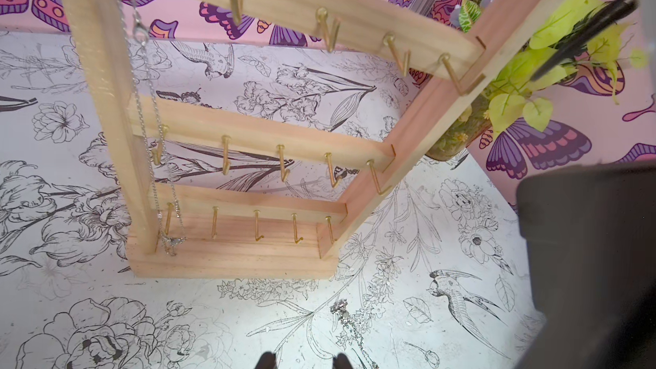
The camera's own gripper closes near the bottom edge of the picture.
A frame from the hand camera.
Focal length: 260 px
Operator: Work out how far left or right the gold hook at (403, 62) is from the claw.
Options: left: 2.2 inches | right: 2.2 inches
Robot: right: 2.2 inches
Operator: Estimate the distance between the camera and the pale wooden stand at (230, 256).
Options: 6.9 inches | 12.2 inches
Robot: 12.2 inches
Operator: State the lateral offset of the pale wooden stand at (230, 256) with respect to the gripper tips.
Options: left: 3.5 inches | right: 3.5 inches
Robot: left: 3.5 inches
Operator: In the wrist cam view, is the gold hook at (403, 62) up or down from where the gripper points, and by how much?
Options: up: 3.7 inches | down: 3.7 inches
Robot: up: 3.7 inches
